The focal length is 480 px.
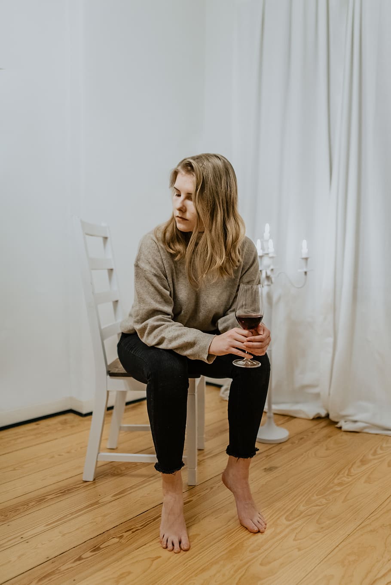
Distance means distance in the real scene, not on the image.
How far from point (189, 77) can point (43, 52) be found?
90 centimetres

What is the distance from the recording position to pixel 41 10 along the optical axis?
216cm

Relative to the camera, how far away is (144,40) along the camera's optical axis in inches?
99.1

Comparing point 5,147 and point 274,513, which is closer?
point 274,513

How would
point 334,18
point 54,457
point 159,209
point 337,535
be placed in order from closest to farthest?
point 337,535
point 54,457
point 334,18
point 159,209

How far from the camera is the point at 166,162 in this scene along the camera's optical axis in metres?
2.68

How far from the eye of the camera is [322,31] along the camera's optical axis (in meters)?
2.23

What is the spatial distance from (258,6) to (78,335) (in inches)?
75.4

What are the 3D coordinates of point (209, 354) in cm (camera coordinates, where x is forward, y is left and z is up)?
(135, -4, -17)

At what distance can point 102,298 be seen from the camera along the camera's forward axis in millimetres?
1729

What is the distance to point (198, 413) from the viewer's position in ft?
6.26

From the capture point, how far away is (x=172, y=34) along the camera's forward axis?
2668 millimetres

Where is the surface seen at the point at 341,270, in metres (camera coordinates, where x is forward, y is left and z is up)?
(2.21, -0.68, 0.10)

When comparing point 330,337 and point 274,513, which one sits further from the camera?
point 330,337

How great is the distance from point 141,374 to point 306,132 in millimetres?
1543

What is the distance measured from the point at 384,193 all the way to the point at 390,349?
2.26 feet

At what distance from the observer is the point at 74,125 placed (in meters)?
2.28

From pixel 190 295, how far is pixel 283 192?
1.16 m

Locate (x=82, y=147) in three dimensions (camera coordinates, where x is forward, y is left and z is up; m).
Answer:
(2.27, 0.54, 0.69)

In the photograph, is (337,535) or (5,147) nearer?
(337,535)

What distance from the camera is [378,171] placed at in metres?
2.10

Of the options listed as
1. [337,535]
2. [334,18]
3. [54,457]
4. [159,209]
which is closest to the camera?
[337,535]

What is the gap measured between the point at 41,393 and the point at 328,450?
52.4 inches
